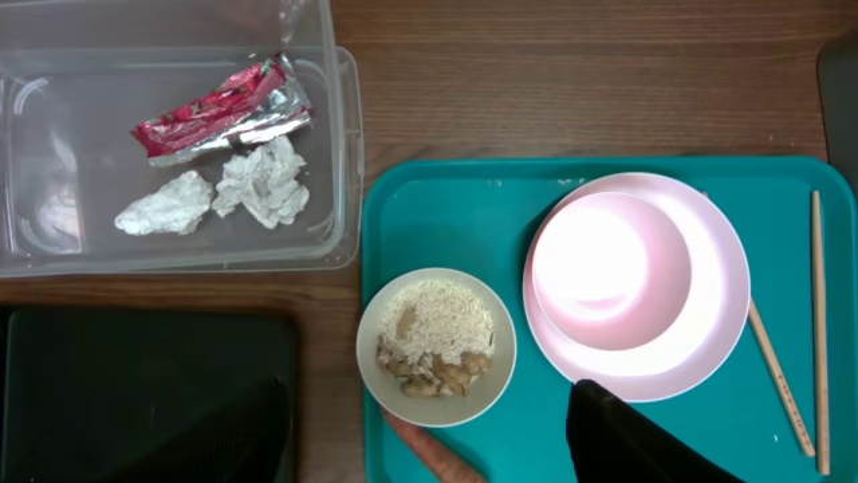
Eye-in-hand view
Query: Suppose you drive the end effector forward by 700 millimetres. Would you still come up short of the teal tray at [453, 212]? Write 1 for yes and 0 for no.
Result: 0
Query: Which is the shorter reach from the fingertips, the red-and-silver wrapper or the bowl at [426, 411]?
Result: The bowl.
Query: lateral offset of the teal tray from the end effector's fingertips. Use mm.
Result: 20 millimetres right.
